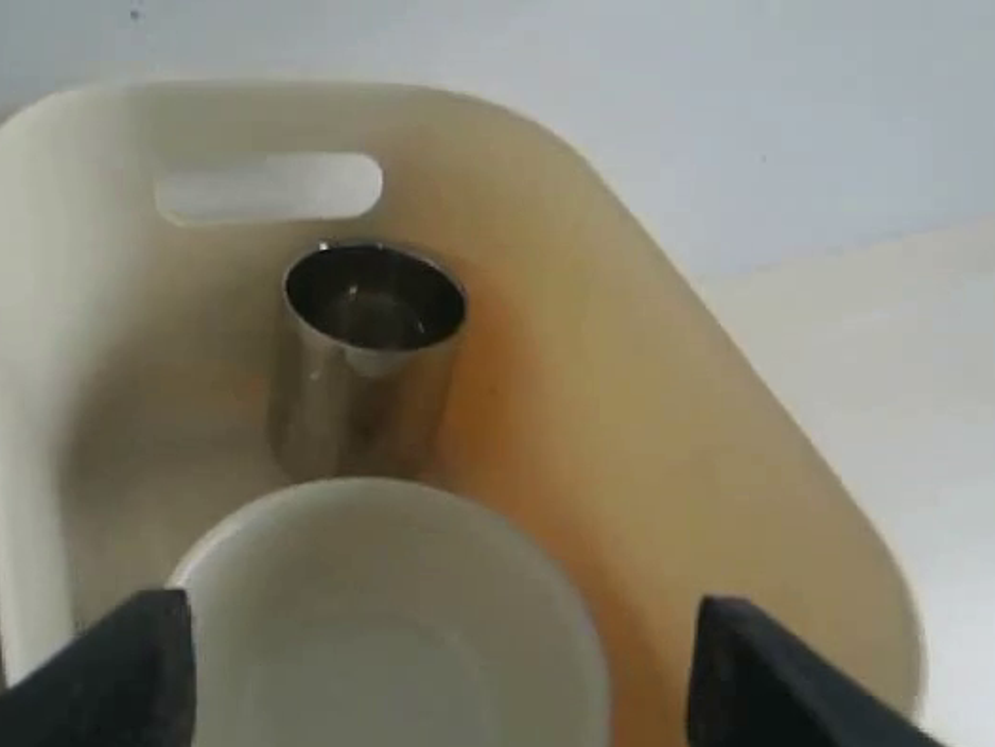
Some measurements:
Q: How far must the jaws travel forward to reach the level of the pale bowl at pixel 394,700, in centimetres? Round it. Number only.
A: 13
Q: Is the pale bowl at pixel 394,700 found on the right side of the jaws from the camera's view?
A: No
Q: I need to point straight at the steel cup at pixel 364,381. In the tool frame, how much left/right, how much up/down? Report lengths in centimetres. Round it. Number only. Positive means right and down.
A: -3, 3
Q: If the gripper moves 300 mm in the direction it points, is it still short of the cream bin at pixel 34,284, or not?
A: No
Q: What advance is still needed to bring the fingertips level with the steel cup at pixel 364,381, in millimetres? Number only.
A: 197
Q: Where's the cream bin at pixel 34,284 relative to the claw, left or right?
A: left
